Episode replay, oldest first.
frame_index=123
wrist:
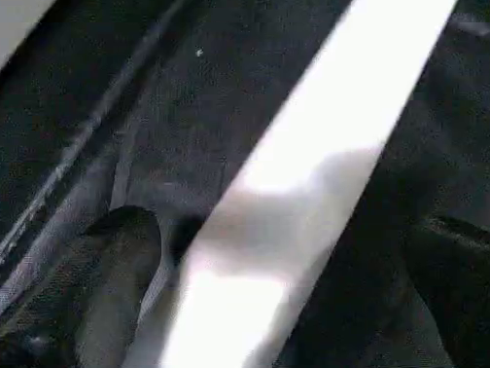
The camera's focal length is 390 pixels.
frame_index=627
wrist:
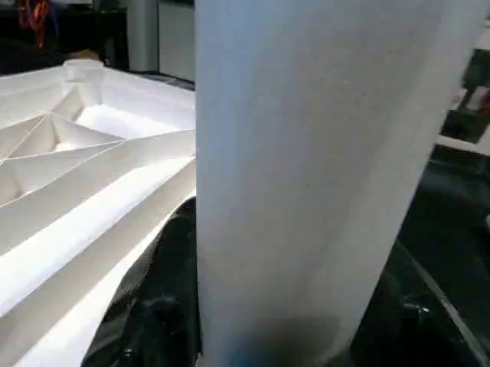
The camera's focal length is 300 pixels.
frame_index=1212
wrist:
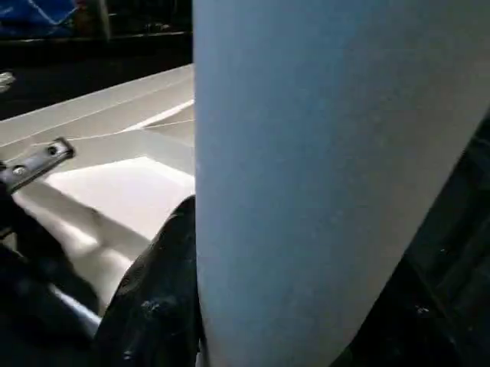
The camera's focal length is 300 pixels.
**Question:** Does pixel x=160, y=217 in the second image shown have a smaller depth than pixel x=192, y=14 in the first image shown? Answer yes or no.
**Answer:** no

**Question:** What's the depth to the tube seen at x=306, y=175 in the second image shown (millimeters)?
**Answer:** roughly 50 millimetres

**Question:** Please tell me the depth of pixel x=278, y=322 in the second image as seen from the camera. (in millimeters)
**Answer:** roughly 65 millimetres

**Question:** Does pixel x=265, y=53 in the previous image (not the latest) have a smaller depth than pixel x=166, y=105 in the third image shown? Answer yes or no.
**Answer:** yes

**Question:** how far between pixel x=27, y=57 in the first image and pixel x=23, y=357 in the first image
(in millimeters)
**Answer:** roughly 155 millimetres

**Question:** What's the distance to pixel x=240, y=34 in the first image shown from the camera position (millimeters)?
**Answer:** roughly 176 millimetres

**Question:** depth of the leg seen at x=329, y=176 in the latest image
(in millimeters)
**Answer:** roughly 49 millimetres

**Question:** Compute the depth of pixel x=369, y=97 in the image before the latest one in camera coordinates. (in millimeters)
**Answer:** roughly 45 millimetres

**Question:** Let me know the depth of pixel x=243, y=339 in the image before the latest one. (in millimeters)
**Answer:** roughly 69 millimetres

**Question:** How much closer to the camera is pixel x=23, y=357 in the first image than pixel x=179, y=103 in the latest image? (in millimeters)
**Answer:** 368 millimetres

